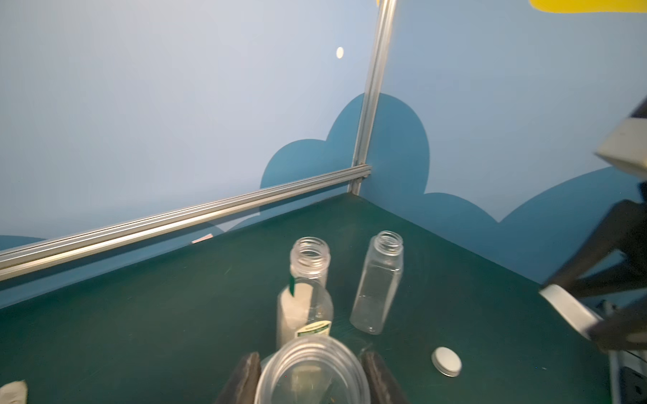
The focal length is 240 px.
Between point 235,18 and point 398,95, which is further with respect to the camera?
point 398,95

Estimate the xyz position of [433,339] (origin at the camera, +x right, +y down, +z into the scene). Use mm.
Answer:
(185, 217, 394)

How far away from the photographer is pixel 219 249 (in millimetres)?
510

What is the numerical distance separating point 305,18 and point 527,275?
0.78 meters

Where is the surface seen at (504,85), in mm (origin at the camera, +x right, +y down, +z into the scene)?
(406, -242, 577)

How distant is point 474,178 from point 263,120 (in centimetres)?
55.4

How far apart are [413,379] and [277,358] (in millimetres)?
345

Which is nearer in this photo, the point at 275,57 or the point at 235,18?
the point at 235,18

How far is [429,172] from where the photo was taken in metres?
0.72

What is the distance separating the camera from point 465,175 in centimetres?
66.2

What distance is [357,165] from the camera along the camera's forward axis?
0.86 metres

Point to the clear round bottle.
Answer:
(312,383)

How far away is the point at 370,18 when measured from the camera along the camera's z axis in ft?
2.25

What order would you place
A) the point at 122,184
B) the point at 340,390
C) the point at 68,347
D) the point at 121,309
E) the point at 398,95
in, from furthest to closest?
1. the point at 398,95
2. the point at 122,184
3. the point at 121,309
4. the point at 68,347
5. the point at 340,390

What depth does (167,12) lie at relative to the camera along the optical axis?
396mm

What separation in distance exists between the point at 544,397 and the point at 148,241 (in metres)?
0.71

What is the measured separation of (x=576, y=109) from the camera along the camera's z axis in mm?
510

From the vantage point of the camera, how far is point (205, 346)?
0.33 metres
